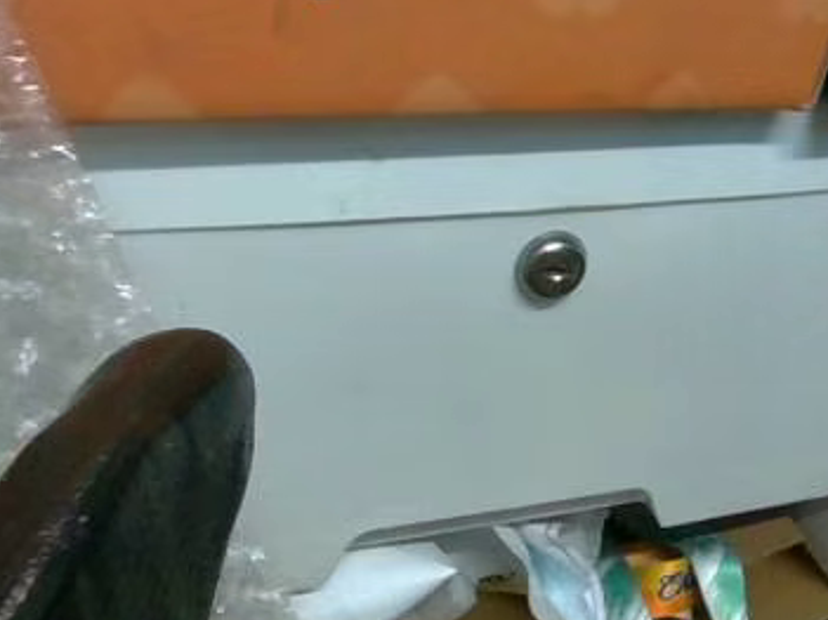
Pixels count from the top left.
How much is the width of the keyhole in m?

0.023 m.

